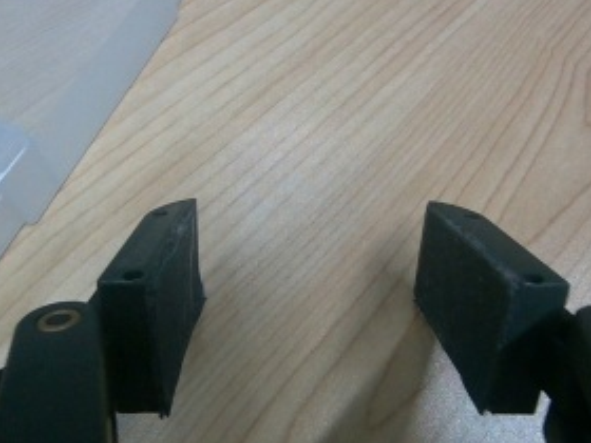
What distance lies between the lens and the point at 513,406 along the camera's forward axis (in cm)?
7.3

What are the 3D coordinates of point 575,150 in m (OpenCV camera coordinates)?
(0.079, -0.020, 0.133)

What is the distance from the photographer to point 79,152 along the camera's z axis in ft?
0.401

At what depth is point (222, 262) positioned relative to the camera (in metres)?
0.110

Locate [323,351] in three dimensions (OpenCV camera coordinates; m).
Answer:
(0.006, 0.029, 0.101)

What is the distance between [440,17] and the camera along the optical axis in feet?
0.520

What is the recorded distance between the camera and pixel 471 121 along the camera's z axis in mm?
137

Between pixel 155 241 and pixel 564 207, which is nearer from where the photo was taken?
pixel 155 241

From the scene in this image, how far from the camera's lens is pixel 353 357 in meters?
0.101

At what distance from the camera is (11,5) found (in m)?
0.151

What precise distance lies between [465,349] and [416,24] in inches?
4.63

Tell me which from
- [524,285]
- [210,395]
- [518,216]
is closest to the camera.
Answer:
[524,285]

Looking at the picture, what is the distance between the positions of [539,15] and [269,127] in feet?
0.347

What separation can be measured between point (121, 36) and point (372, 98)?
0.083 meters

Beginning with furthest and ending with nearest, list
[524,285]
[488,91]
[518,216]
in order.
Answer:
[488,91] → [518,216] → [524,285]

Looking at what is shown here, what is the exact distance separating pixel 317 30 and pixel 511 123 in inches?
2.65

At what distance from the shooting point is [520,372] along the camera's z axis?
0.071m

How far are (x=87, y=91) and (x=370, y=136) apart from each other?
83 mm

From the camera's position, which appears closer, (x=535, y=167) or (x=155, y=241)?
(x=155, y=241)

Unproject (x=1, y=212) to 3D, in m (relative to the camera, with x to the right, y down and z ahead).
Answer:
(-0.067, -0.002, 0.099)

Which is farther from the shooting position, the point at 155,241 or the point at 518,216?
the point at 518,216

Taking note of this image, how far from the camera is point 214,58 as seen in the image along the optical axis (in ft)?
0.470

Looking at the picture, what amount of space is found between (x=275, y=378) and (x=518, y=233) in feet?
0.234
